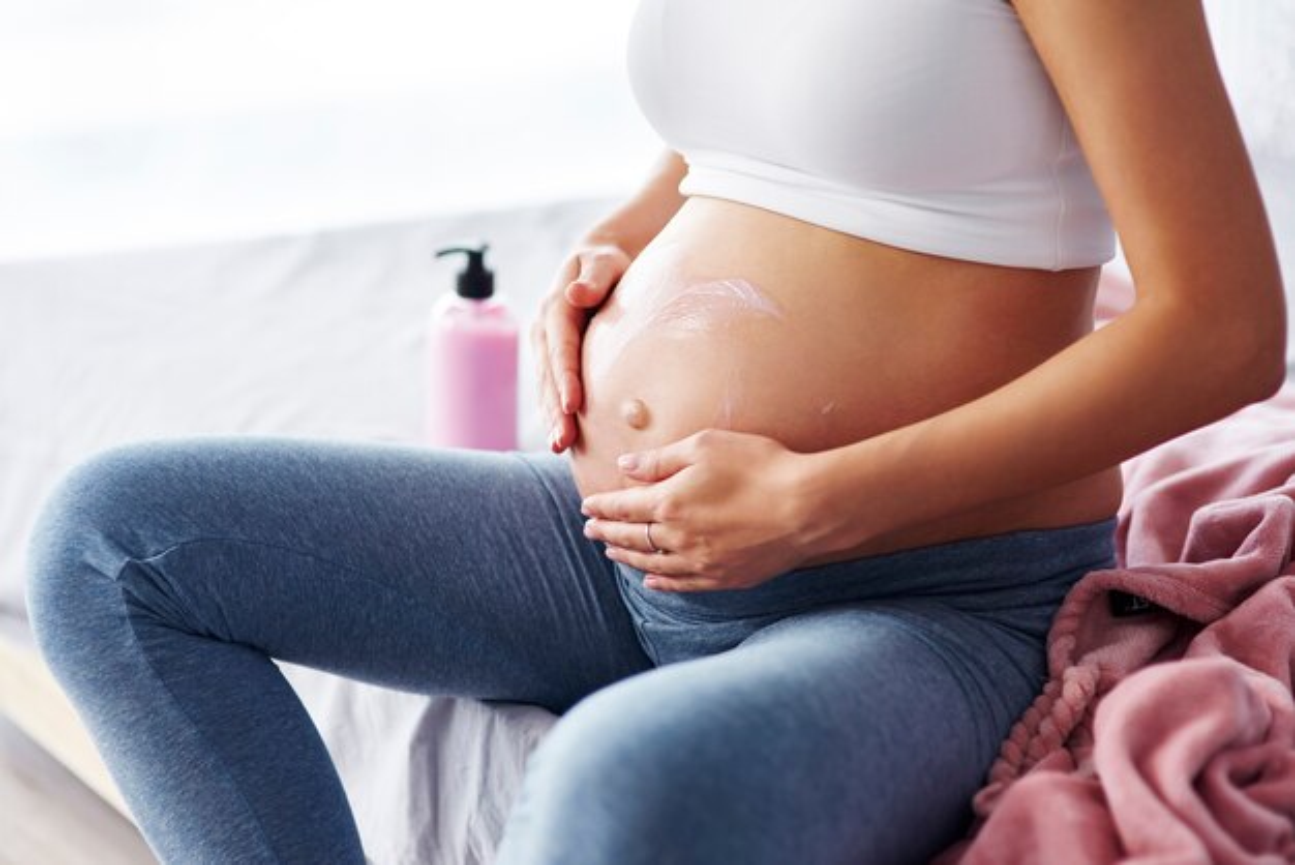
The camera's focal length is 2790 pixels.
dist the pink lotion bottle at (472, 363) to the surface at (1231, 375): 90 cm.
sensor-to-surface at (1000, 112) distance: 175 cm.
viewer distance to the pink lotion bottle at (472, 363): 243 cm.
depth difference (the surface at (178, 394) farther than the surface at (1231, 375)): 85 cm.
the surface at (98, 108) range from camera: 312 cm.
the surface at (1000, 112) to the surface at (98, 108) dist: 161 cm.
